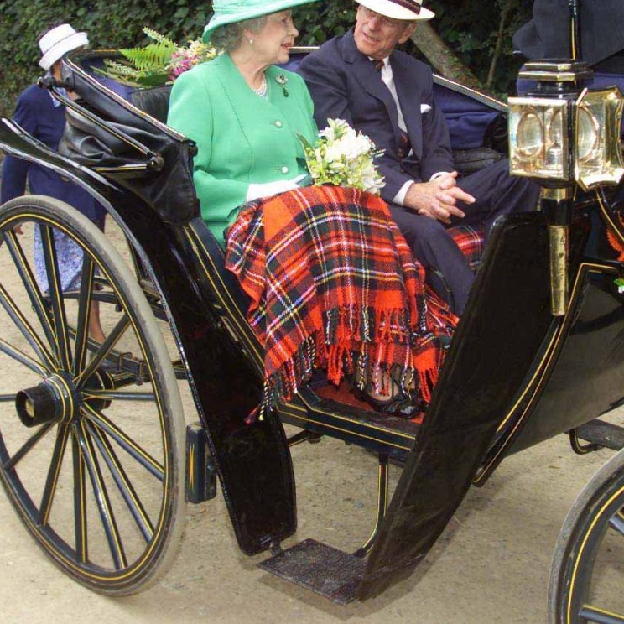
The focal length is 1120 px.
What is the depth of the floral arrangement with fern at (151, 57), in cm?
369.7
